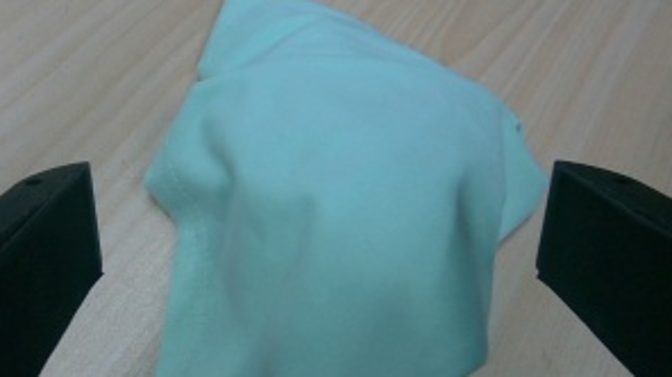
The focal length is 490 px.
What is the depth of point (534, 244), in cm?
16.8
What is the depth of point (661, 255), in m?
0.07
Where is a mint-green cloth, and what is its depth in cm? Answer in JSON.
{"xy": [332, 223], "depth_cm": 10.3}
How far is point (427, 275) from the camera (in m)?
0.09
